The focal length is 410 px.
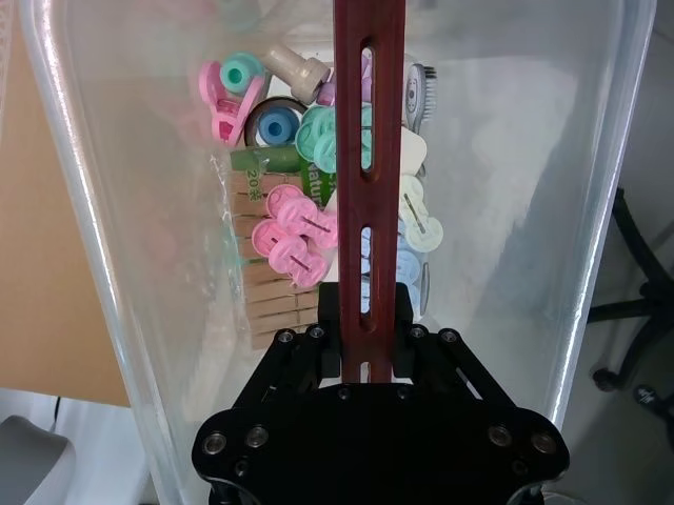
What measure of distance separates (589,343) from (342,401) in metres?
1.33

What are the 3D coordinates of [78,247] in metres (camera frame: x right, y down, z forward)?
(-0.276, -0.006, 0.442)

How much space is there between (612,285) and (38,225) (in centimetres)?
129.1

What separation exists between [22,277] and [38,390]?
149mm

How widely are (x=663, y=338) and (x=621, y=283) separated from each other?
0.576ft

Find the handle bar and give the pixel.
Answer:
(369, 158)

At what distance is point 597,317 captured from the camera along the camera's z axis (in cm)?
106.0

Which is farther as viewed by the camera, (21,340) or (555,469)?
(21,340)

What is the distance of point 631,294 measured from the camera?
3.742 feet

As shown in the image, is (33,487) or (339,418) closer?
(339,418)

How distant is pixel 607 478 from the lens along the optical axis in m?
1.44

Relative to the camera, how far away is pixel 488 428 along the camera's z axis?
4.36 inches

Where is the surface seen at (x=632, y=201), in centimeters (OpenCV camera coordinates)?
(79.6, -13.8, 109.4)

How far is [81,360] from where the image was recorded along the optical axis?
486 millimetres

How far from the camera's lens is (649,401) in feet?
3.06

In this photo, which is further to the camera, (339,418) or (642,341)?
(642,341)

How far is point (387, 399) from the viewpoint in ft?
0.40

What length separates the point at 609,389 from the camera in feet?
4.03
